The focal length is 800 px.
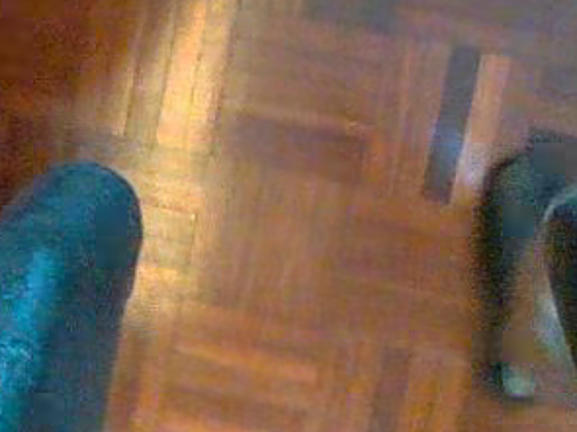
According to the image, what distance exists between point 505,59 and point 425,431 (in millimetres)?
310

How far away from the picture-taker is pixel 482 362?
0.65 m

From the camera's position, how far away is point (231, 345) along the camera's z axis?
0.66 meters

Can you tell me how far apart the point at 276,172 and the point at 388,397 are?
0.684 ft

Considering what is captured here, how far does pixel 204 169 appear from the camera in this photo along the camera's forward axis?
64.1 cm

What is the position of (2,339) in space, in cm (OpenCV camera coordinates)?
(-2.3, 1.0, 6.3)

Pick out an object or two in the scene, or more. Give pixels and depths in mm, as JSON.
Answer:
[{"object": "wooden parquet floor", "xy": [302, 98], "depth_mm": 626}]

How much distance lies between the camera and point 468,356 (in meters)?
0.65

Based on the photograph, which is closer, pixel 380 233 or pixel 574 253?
pixel 574 253

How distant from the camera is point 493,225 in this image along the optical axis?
62.3 centimetres

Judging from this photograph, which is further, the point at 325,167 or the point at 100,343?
the point at 325,167

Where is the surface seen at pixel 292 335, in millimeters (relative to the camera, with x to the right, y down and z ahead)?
(2, 98, 658)

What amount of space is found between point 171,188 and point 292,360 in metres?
0.17

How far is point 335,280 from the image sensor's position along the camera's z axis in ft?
2.12

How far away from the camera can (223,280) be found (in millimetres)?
656

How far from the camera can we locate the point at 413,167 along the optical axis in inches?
24.73

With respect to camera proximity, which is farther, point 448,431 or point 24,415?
point 448,431

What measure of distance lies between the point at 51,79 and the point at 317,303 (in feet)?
0.94
